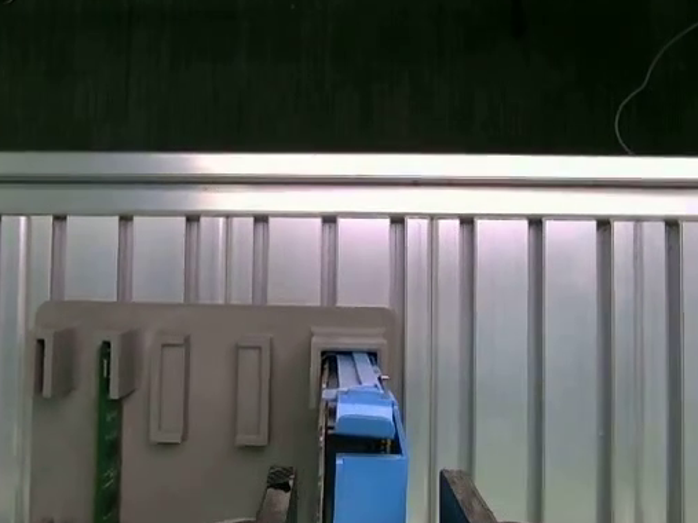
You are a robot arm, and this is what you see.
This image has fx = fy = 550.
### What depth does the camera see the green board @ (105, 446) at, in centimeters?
approximately 28.6 centimeters

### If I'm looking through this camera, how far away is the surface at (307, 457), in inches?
approximately 12.0 inches

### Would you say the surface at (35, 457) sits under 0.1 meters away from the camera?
no

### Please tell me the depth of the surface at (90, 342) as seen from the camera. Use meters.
approximately 0.303 meters

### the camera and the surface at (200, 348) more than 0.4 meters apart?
no

